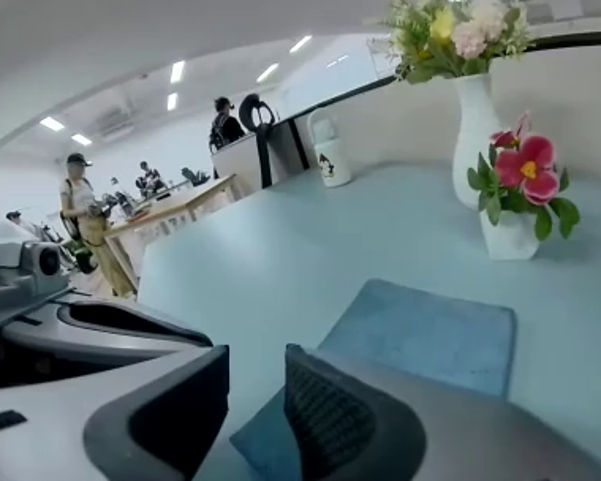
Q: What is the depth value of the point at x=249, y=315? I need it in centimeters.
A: Close to 29.7 centimeters.
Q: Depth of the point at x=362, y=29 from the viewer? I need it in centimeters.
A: The depth is 284.0 centimeters.
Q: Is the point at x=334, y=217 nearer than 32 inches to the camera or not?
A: Yes.
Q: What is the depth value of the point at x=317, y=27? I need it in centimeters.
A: 248.7 centimeters or so.
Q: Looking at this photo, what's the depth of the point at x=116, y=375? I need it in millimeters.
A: Close to 52 millimeters.
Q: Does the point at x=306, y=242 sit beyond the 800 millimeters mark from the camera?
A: No.
